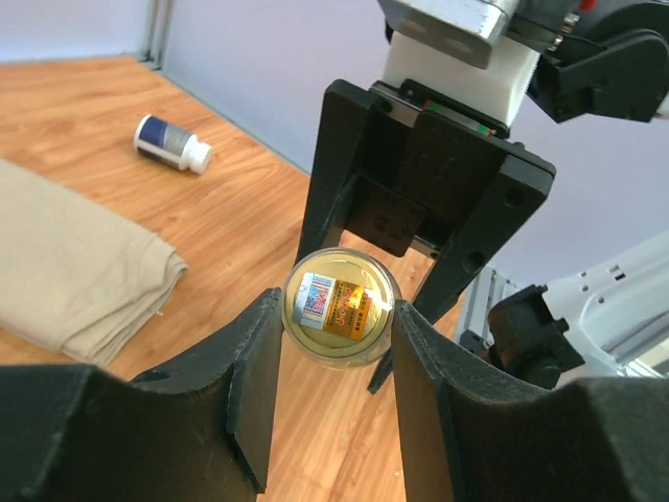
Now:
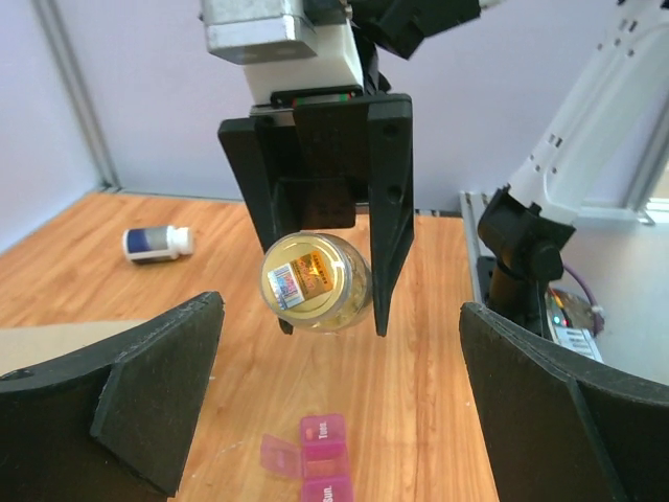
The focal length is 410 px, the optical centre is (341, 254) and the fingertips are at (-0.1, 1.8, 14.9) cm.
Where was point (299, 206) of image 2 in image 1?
[357, 202]
